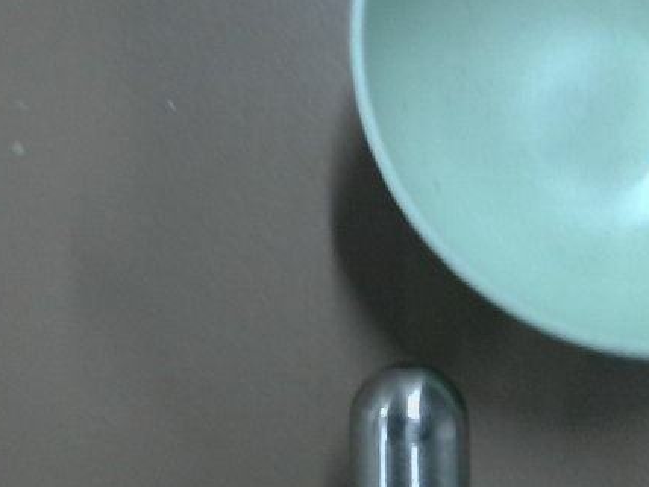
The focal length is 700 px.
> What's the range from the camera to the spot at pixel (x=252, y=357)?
0.204 meters
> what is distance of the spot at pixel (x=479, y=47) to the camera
0.192 meters
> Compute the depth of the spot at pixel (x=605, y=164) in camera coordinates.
0.197 meters
